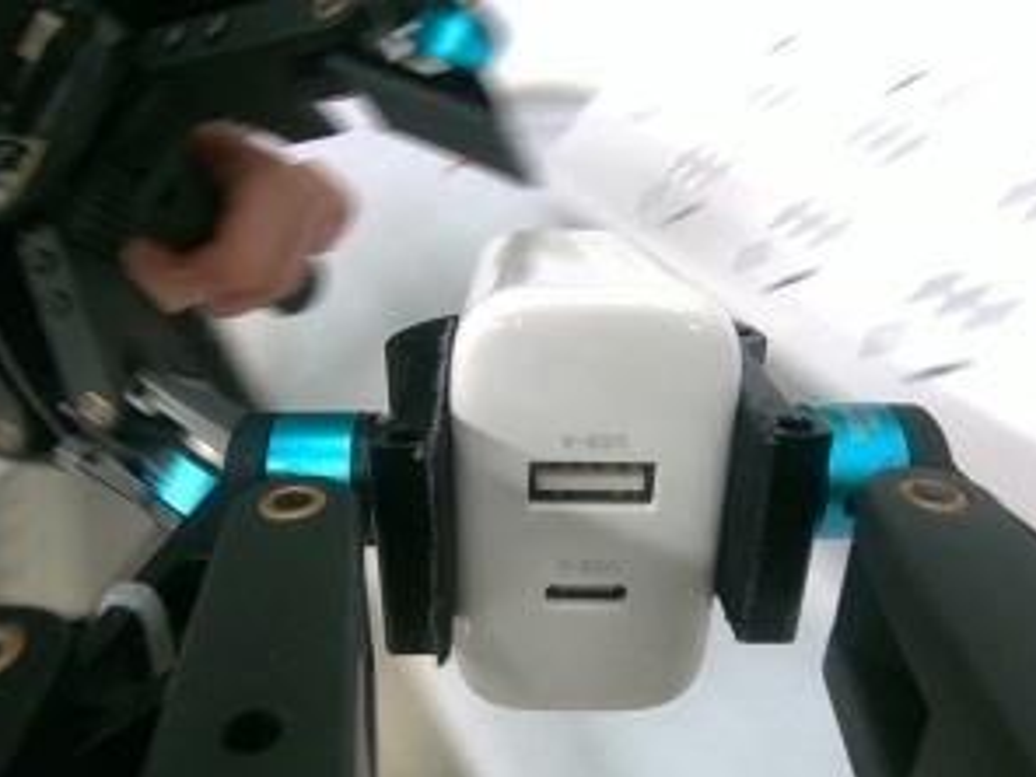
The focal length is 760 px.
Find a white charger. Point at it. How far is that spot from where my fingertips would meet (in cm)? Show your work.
Where the fingertips would meet: pixel (566, 463), depth ≈ 11.2 cm
White charger: pixel (596, 344), depth ≈ 8.6 cm
Ahead = object depth - fingertip depth = 8.6 - 11.2 = -2.6 cm
Right of the fingertips ≈ 0.1 cm
Down from the fingertips ≈ -1.5 cm
Distance = sqrt(ahead^2 + right^2 + down^2) = sqrt((-2.6)^2 + 0.1^2 + (-1.5)^2) = 3.0 cm
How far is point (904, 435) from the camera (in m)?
0.089
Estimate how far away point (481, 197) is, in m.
0.326
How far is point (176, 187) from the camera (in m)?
0.199
